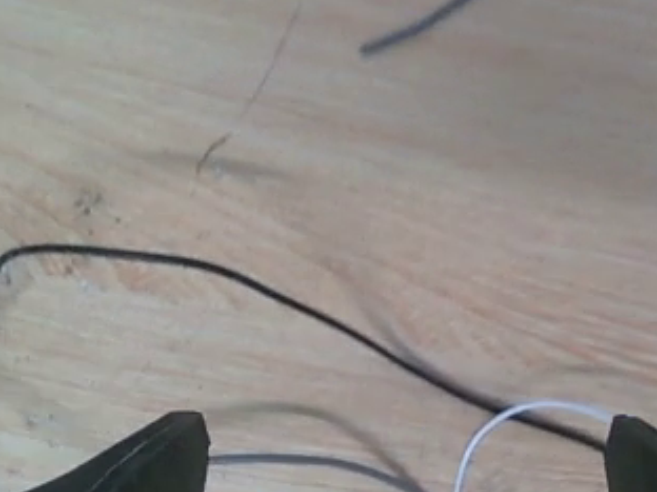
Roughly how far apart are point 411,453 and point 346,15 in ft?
0.461

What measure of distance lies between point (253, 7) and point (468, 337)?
0.124 meters

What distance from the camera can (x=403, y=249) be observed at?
26.5 cm

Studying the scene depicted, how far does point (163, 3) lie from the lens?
277mm

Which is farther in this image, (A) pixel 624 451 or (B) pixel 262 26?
(B) pixel 262 26

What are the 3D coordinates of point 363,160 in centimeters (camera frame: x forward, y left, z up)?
(26.8, -1.2, 2.7)

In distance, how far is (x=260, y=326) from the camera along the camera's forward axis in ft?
0.884

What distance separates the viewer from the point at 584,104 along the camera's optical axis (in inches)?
10.24

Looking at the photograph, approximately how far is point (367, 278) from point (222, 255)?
0.047 meters

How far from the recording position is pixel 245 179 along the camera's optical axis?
27.2cm

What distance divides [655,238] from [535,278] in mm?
41

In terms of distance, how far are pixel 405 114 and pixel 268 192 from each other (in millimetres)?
50

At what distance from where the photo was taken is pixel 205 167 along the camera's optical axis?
0.273 metres

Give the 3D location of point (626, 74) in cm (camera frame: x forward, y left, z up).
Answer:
(25.9, -9.4, 5.4)

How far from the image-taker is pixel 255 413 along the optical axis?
0.880ft

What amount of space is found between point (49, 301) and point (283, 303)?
0.075 m

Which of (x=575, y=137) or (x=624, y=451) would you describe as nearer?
(x=624, y=451)

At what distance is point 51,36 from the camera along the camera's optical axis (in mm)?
280

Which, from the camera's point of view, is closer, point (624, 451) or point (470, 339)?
point (624, 451)

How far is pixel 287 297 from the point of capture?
0.882ft

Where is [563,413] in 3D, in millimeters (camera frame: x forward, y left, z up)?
(257, -76, -54)
